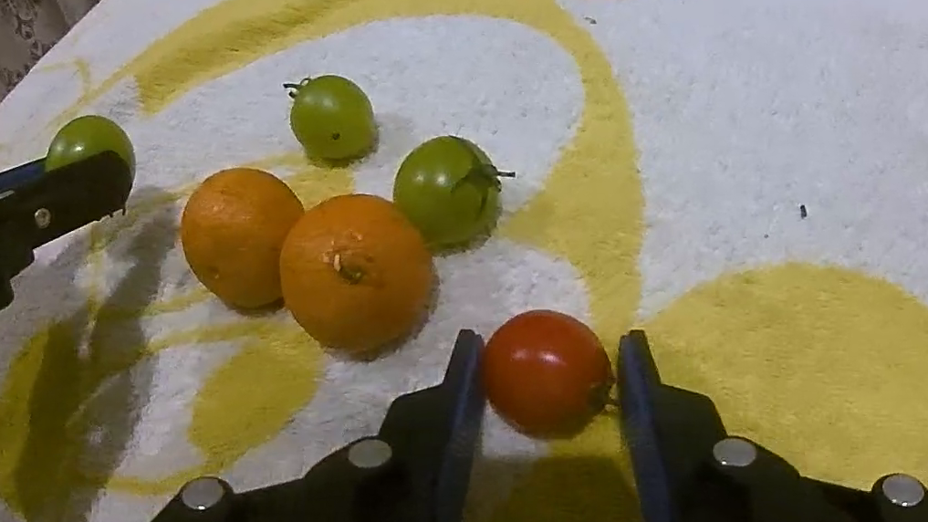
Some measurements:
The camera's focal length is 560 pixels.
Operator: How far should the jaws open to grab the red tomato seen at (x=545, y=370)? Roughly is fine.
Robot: 1 inch
